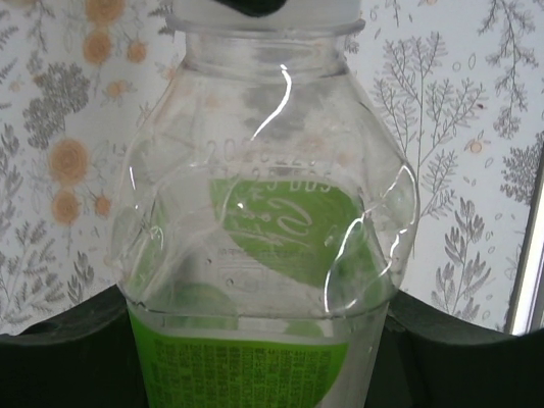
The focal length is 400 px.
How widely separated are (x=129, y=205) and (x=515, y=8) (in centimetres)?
34.0

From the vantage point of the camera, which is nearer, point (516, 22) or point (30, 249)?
point (516, 22)

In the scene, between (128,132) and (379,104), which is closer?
(379,104)

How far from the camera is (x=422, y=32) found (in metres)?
0.309

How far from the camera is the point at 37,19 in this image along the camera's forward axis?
36.0 cm

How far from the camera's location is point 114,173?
1.138 feet

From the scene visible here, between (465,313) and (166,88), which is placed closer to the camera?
(465,313)

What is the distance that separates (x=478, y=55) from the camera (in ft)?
0.993

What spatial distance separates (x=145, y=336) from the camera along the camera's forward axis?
0.079 meters

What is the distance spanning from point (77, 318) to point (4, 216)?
356mm

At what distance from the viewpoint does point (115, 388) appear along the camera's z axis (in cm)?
7.2

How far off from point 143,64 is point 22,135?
13.5 cm

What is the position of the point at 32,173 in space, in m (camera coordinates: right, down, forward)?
(-0.223, -0.028, 0.360)

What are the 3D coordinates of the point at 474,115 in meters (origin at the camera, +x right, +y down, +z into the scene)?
(0.150, -0.066, 0.303)

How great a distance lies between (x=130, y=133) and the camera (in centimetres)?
34.5

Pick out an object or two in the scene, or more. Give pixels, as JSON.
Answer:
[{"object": "clear bottle", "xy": [257, 212]}]

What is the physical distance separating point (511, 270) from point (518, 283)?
0.010 m

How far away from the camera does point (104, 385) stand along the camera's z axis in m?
0.068
